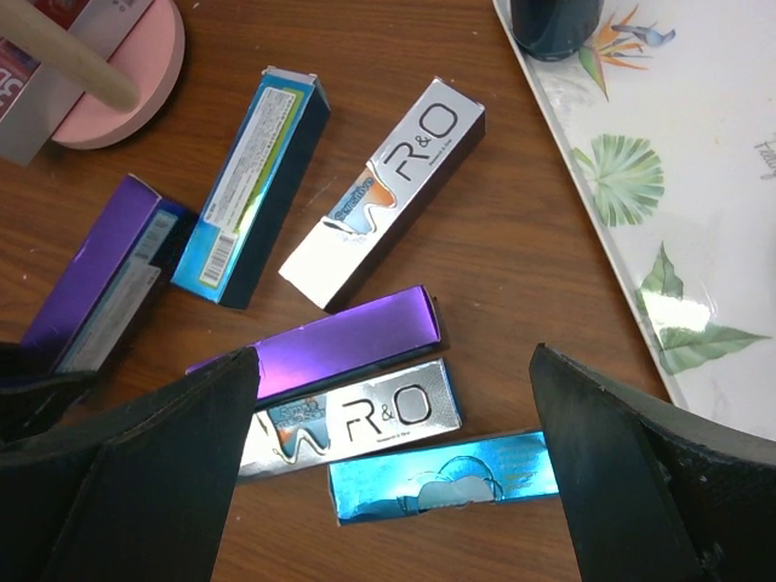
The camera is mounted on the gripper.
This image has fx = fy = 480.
I need to know whether the teal carton located at (230, 245) is narrow enough for fingers that open to 0.08 m. Is it?
yes
the move from the teal carton located at (230, 245) to the silver carton located at (394, 409) in camera left/right, up/down, forward/back? In metres, please. Roughly is fine.
0.13 to the right, 0.11 down and 0.04 back
From the glossy blue carton located at (500, 469), which vertical direction in the image leads to the teal carton located at (230, 245)? Say up or down.
up
Imagine someone sliding the glossy blue carton located at (500, 469) over to the teal carton located at (230, 245). Right or left, in the image?
left
